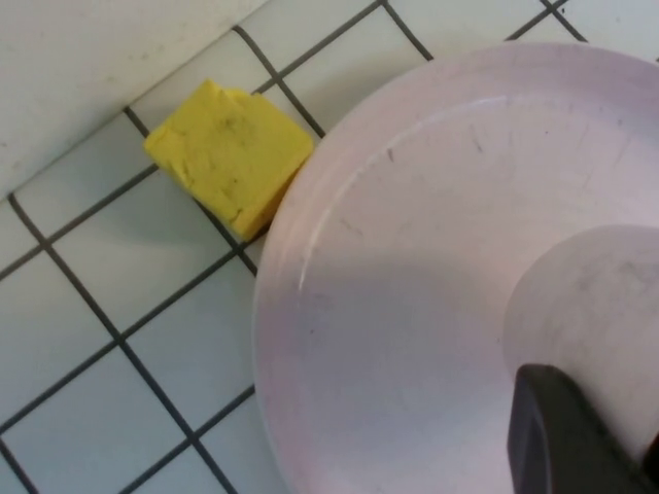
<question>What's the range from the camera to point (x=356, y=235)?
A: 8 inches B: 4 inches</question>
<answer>A</answer>
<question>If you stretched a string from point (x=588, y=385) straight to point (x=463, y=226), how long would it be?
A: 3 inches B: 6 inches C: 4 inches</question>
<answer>C</answer>
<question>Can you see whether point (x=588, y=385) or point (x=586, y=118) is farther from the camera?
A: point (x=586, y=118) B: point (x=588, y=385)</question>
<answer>A</answer>
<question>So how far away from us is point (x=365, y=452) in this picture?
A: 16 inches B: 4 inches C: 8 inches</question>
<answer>C</answer>
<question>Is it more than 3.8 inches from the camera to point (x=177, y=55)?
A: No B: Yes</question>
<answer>B</answer>
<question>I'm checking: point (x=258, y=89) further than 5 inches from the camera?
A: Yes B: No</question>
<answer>A</answer>
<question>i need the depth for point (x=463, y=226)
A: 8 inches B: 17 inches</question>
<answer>A</answer>
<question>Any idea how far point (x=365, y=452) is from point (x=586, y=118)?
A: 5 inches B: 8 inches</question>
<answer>A</answer>
